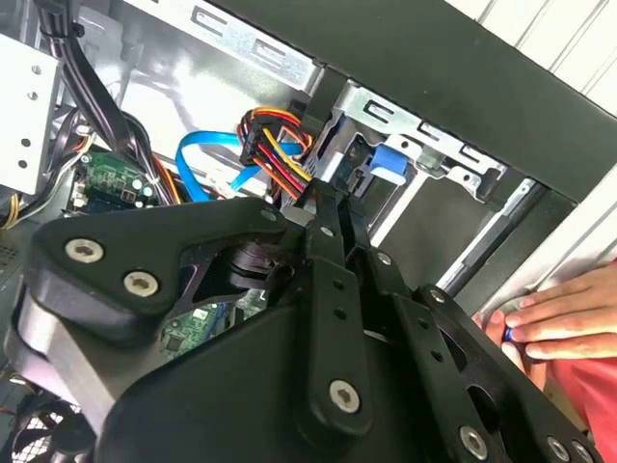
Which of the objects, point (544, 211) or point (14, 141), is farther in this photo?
point (544, 211)

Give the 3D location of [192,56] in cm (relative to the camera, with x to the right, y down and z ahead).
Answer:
(-8.6, -13.1, 28.7)

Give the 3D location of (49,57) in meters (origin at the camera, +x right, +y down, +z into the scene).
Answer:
(-0.093, -0.063, 0.137)

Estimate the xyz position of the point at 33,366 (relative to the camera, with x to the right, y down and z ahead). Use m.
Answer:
(-0.053, 0.027, 0.074)

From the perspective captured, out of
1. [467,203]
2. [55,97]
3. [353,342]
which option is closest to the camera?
[353,342]

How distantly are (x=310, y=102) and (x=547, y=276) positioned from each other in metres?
0.409

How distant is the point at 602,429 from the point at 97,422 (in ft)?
2.528

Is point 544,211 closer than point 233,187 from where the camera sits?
Yes

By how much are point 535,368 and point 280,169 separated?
448mm

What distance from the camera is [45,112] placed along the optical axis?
0.481ft

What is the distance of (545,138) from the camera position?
0.509 feet

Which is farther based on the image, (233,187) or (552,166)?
(233,187)

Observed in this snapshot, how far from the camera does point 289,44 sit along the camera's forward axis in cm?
13.5

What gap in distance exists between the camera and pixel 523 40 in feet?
0.994

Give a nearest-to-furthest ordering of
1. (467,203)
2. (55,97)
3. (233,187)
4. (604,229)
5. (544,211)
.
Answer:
1. (55,97)
2. (544,211)
3. (467,203)
4. (233,187)
5. (604,229)

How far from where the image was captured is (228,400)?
61 mm

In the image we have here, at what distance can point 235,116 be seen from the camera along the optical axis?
313 millimetres

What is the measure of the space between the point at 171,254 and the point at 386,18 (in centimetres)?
10.8

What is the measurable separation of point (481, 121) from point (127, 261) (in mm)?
138

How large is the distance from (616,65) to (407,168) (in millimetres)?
270

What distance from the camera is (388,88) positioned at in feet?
0.463

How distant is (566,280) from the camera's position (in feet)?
1.443

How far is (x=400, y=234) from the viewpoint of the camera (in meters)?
0.295
